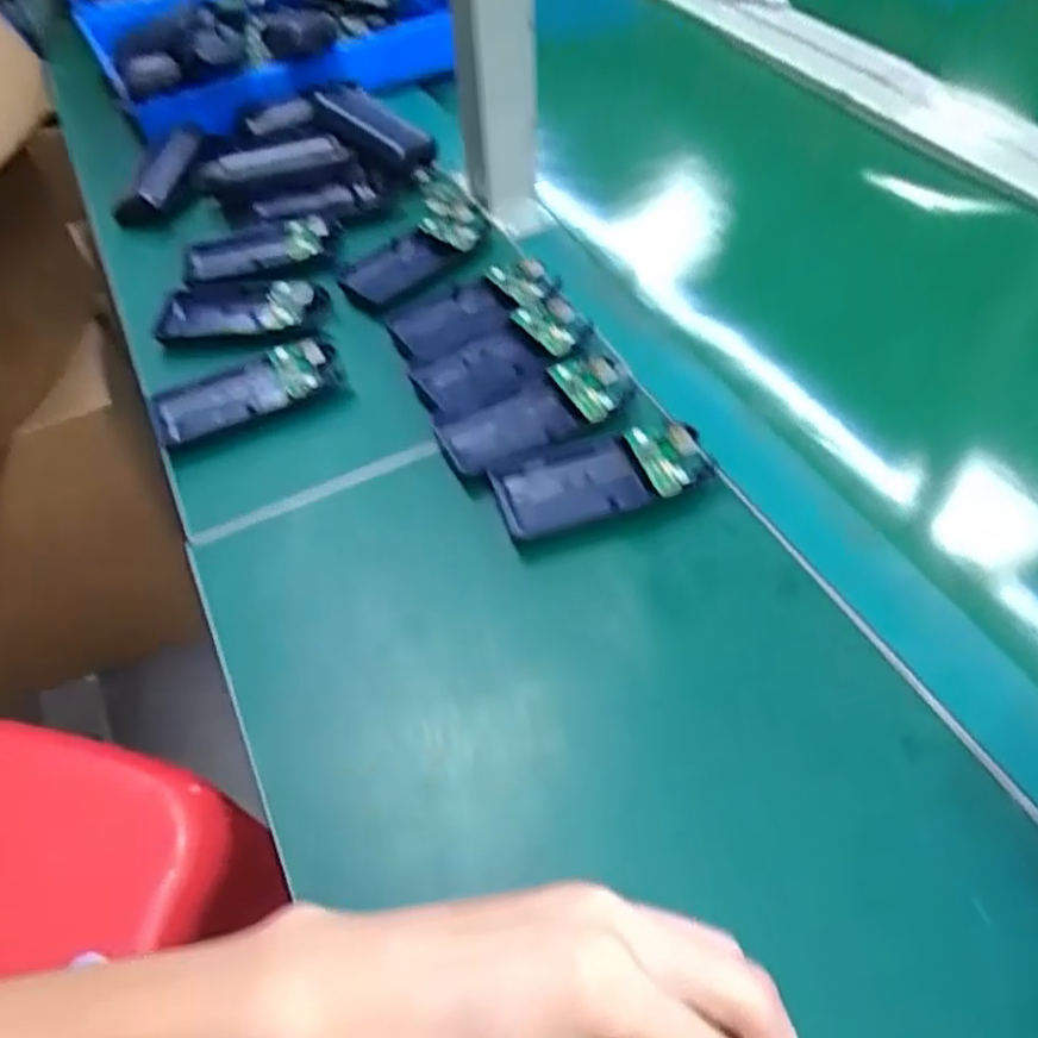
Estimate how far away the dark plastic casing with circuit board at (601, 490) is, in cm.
39.8
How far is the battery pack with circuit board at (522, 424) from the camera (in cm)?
42.4
